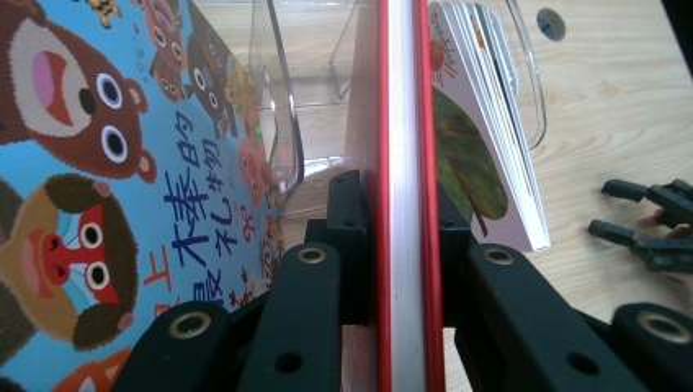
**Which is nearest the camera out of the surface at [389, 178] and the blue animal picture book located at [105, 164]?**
surface at [389, 178]

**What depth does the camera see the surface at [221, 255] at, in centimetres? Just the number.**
17.4

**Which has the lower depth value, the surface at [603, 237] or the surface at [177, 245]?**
surface at [177, 245]

